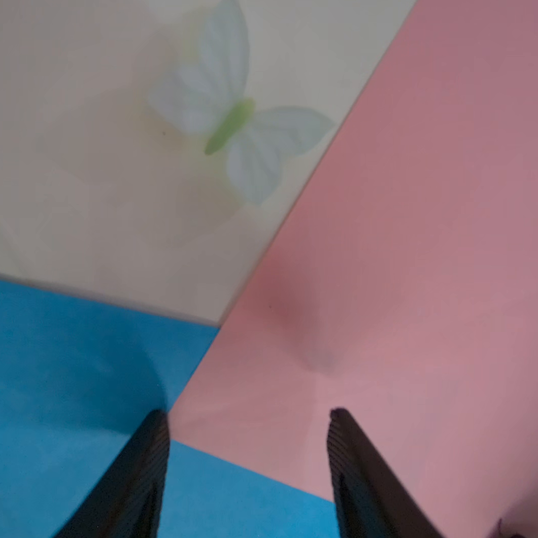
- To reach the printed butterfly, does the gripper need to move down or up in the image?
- up
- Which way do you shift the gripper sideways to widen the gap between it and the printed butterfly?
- right
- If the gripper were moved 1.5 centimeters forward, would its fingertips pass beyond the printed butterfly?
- no
